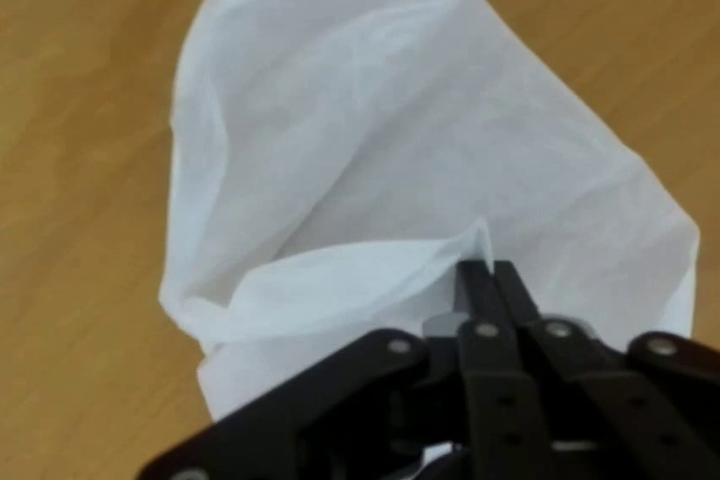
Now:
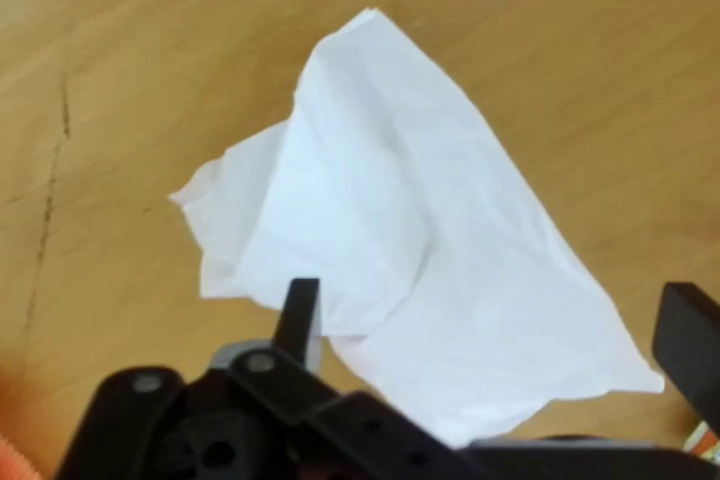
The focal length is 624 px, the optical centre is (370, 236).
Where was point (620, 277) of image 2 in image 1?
hidden
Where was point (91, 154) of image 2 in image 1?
out of view
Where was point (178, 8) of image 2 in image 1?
out of view
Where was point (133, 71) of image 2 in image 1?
out of view
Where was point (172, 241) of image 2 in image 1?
out of view
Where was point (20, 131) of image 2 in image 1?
out of view
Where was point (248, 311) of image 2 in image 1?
out of view
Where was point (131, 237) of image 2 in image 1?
out of view
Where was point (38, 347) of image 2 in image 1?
out of view
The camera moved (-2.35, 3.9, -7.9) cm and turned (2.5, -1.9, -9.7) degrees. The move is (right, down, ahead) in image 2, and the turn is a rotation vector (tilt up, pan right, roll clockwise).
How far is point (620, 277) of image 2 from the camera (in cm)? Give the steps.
Same point in image 1: hidden, so can't triangulate
Depth by eye ~ 27.9 cm
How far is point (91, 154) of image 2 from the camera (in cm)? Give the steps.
Same point in image 1: out of view, so can't triangulate
Depth by eye ~ 23.6 cm
